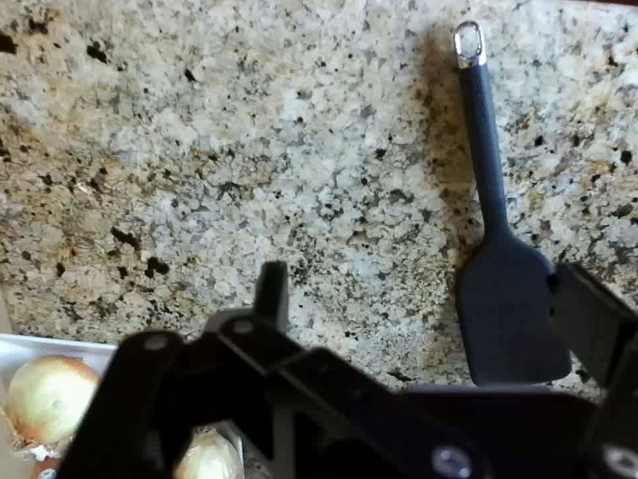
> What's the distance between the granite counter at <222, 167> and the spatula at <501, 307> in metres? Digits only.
0.287
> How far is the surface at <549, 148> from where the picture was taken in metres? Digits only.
0.393
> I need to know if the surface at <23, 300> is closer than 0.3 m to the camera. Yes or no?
no
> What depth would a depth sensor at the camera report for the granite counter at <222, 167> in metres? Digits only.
0.438
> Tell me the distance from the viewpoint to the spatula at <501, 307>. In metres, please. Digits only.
0.452
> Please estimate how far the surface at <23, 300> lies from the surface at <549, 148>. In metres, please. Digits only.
0.549
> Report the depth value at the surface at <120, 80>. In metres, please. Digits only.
0.411
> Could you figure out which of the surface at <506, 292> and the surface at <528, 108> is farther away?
surface at <506, 292>
